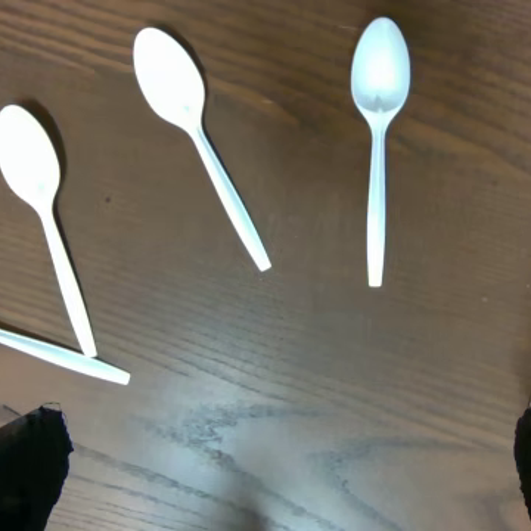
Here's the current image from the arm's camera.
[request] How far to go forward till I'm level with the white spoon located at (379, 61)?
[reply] Looks like 25.6 cm.
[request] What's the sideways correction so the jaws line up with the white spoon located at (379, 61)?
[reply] Should be 5.8 cm right.
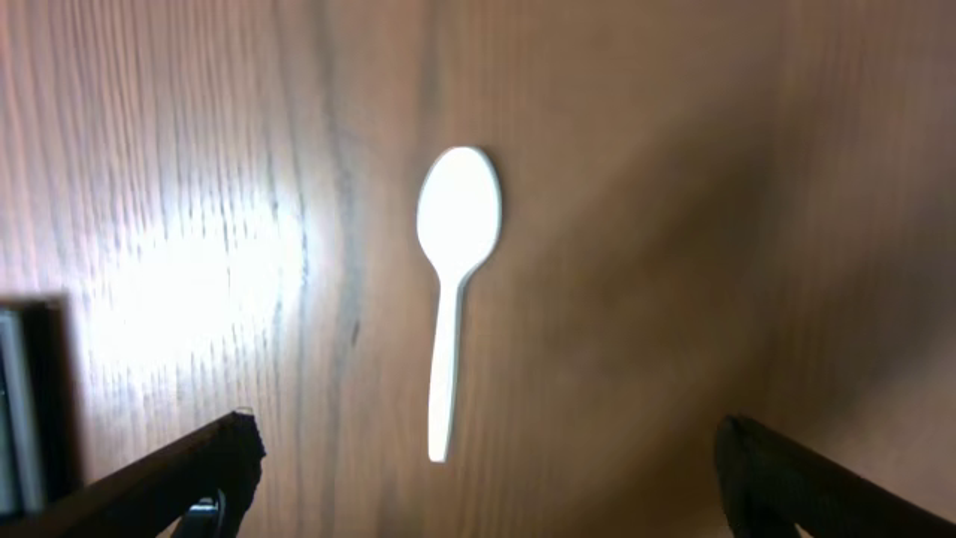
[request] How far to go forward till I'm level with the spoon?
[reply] Looks like 16.6 cm.
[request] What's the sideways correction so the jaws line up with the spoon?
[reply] Should be 1.1 cm left.
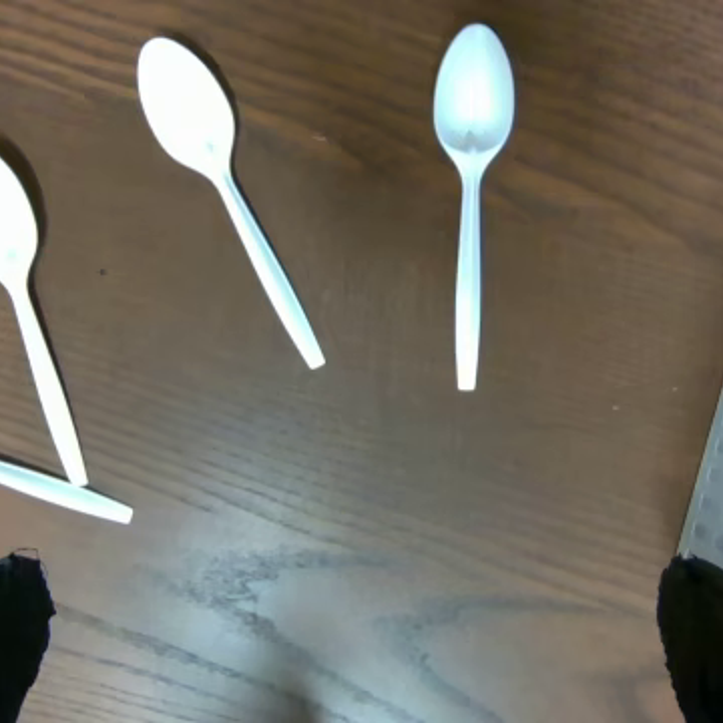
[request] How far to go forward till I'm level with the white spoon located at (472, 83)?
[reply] Looks like 25.7 cm.
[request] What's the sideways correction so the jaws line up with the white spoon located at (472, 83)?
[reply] Should be 5.8 cm right.
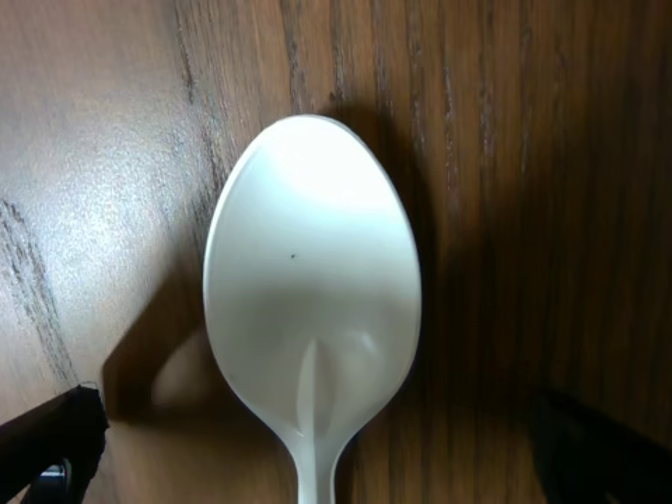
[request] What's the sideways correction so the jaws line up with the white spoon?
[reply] Should be 0.1 cm right.
